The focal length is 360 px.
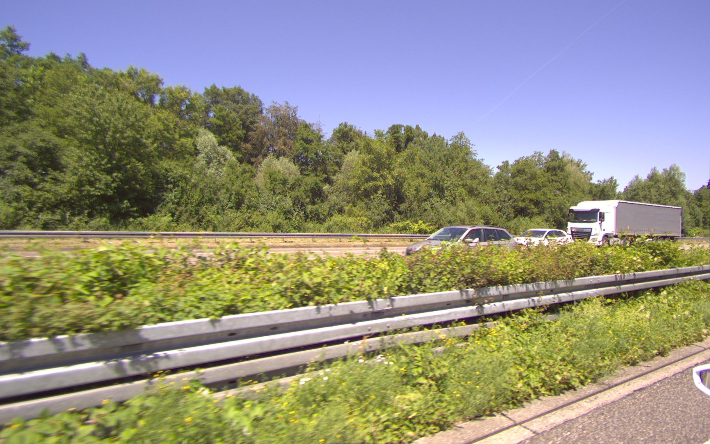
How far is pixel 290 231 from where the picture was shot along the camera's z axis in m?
22.6

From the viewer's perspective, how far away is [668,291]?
6789 mm

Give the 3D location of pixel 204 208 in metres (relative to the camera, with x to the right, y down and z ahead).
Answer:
(-10.05, -1.03, 23.91)

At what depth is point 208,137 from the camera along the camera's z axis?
38.3 metres

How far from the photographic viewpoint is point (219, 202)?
83.8ft

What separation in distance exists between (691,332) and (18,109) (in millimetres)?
33878

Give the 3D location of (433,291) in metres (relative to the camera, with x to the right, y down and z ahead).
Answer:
(0.81, 0.68, 3.85)

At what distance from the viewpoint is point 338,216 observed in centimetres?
2792

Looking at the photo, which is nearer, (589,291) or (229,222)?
(589,291)

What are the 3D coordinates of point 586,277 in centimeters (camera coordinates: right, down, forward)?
(342, 76, 545)

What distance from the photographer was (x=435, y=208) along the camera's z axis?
32.5 m

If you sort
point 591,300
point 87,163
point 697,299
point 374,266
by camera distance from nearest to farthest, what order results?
point 374,266 < point 591,300 < point 697,299 < point 87,163

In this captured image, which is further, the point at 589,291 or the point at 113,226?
the point at 113,226

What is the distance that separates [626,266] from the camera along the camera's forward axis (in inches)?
246

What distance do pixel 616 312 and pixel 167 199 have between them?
78.1 ft

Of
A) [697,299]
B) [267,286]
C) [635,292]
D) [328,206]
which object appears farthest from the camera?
[328,206]

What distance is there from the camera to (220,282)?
298 cm

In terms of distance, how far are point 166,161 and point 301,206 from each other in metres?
9.63

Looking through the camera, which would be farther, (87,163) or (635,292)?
(87,163)

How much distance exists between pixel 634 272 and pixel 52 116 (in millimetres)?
30863

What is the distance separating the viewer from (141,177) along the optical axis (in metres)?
22.2

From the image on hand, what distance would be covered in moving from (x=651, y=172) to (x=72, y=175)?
73769 millimetres

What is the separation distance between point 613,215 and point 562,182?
21.5 meters
